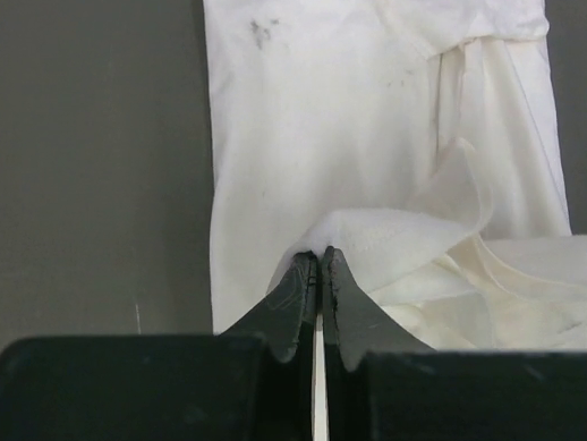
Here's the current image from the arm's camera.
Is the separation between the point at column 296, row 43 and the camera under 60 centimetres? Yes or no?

yes

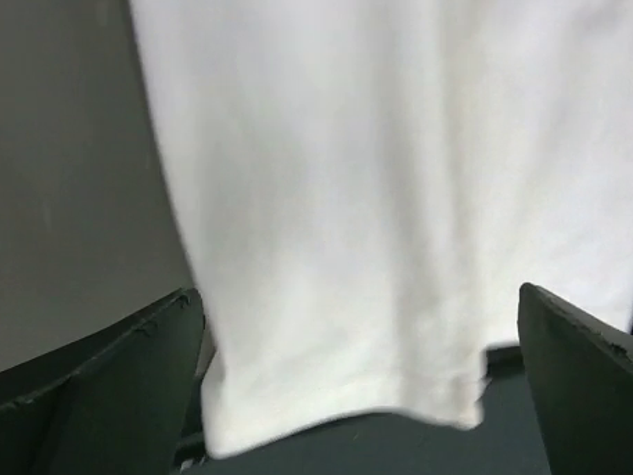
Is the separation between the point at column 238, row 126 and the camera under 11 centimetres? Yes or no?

no

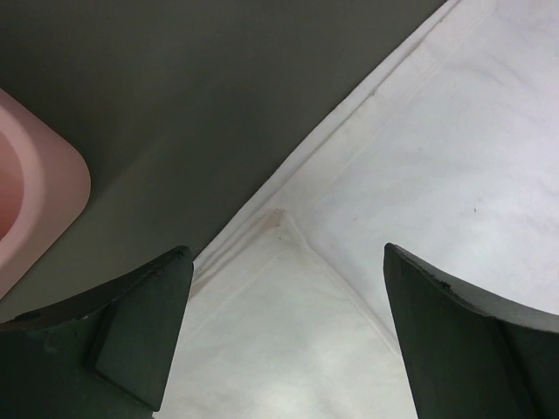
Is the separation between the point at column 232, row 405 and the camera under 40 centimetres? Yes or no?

yes

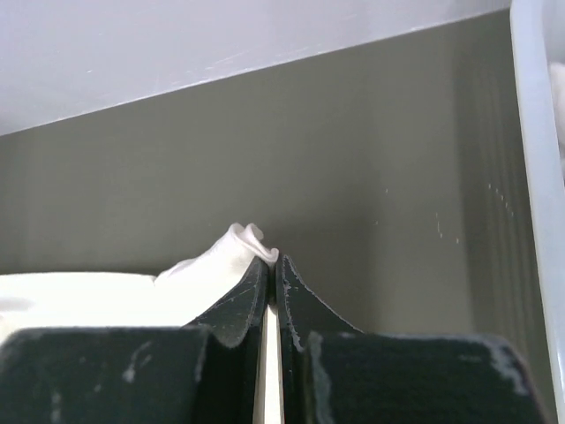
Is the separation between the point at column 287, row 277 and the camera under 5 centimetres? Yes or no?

no

